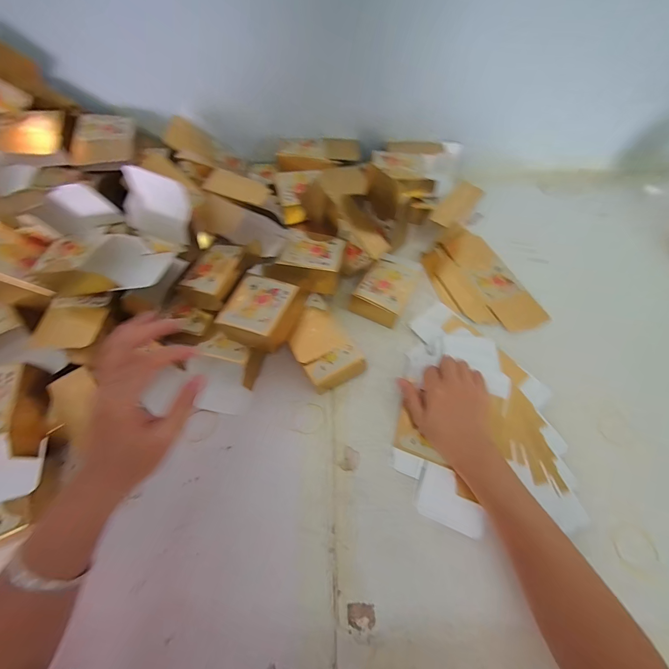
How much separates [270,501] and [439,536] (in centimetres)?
18.7

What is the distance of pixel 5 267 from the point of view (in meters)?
0.381

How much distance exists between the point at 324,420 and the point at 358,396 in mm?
52

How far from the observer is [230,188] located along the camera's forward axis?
0.480 meters

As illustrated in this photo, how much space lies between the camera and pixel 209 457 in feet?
1.256

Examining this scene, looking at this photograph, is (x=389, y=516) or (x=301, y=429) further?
(x=301, y=429)

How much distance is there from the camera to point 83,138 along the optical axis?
442mm

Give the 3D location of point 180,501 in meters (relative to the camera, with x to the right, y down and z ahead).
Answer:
(-0.174, 0.187, 0.358)

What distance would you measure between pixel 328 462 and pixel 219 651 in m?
0.193

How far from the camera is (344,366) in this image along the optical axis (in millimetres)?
388

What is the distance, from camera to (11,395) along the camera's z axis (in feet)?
1.109

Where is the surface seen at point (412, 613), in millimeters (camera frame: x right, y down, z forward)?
(74, 265, 303)

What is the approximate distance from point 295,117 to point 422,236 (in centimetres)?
33.3

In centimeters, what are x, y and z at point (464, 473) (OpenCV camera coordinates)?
(13.5, 14.4, 33.2)

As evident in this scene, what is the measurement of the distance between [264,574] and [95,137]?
0.601 m

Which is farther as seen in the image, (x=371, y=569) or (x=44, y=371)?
(x=44, y=371)

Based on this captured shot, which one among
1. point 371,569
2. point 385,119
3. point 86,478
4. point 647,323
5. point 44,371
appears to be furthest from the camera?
point 385,119

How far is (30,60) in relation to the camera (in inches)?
17.62

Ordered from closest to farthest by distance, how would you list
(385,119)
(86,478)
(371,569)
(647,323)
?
1. (86,478)
2. (371,569)
3. (647,323)
4. (385,119)

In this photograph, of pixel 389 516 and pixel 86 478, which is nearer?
pixel 86 478

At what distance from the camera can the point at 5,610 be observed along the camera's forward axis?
237 mm

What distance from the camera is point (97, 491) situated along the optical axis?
248 mm

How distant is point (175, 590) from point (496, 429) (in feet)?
1.250
